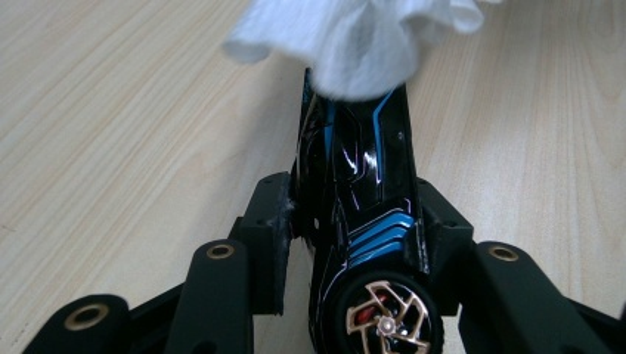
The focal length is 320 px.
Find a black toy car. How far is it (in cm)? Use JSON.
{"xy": [358, 219], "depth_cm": 7.4}
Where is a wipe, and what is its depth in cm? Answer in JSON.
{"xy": [355, 39], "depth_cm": 6.4}
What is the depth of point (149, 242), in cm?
14.3
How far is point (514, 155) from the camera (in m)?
0.153
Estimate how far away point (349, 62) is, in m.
0.064
